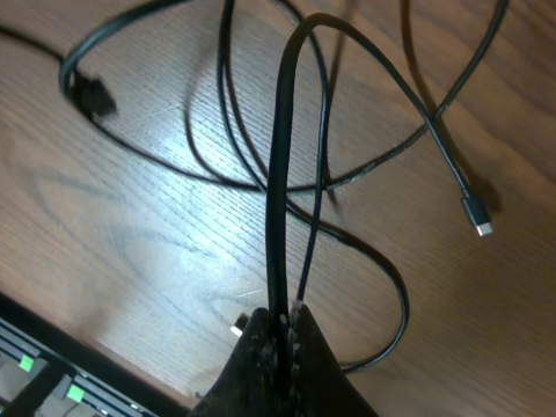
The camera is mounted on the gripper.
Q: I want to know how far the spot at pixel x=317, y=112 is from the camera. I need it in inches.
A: Somewhere near 10.1 in.
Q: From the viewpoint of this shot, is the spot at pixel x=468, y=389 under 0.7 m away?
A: Yep
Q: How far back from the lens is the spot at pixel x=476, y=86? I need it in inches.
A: 9.1 in.
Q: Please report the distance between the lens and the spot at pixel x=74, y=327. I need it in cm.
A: 40.3 cm, roughly.
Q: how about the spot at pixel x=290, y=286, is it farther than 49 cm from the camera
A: Nope
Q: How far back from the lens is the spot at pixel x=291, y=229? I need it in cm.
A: 29.8 cm or so.
